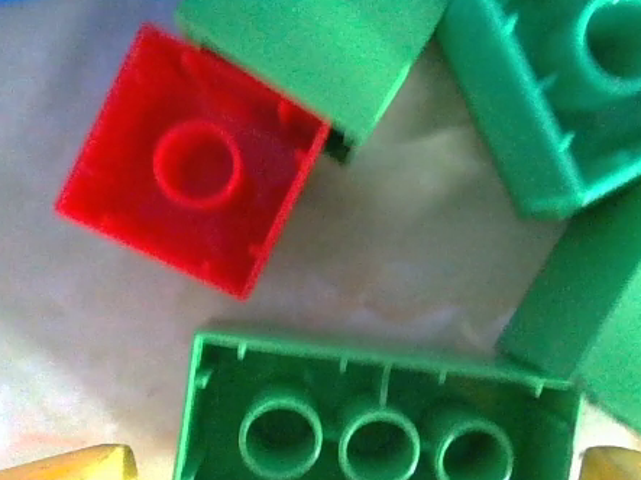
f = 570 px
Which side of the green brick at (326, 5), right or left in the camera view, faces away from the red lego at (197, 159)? right
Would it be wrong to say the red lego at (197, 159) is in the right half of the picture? yes
